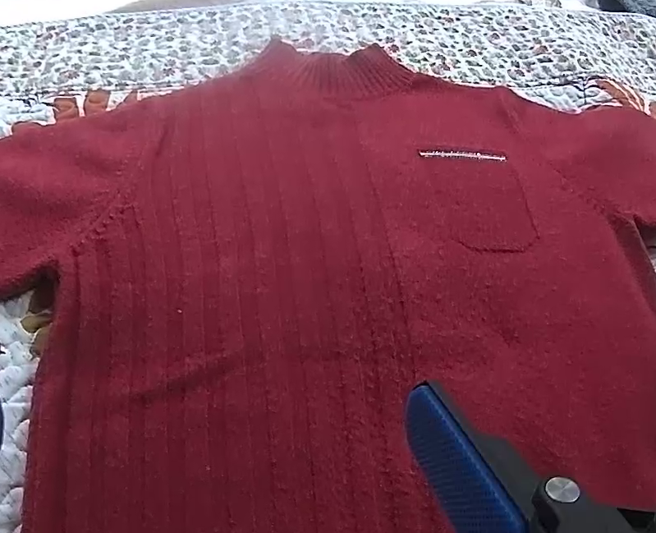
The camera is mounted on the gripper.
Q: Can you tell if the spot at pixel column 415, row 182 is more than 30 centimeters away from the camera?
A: Yes.
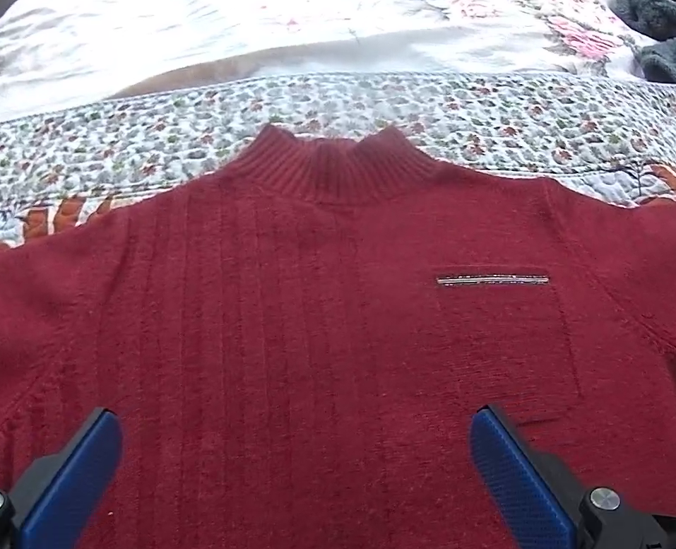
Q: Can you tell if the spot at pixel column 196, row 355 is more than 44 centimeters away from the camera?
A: No.
